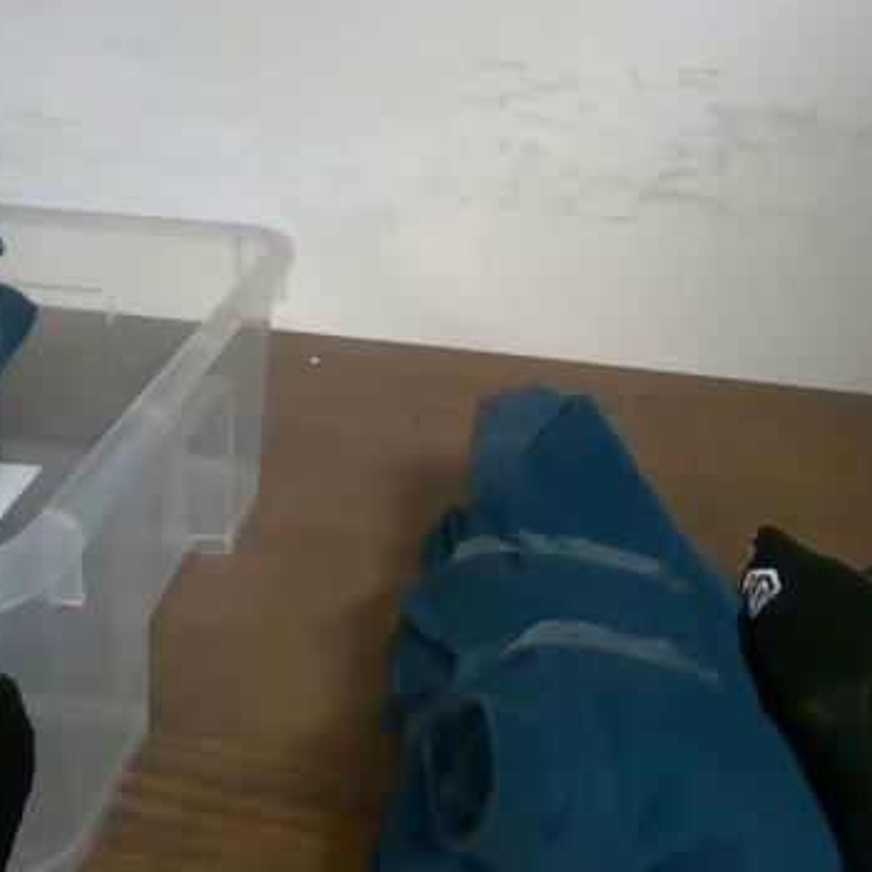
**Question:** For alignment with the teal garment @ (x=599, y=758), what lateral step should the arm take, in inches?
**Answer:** 1.8 inches right or so.

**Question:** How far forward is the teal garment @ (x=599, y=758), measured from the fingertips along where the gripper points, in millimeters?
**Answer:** The teal garment @ (x=599, y=758): 76 millimeters.

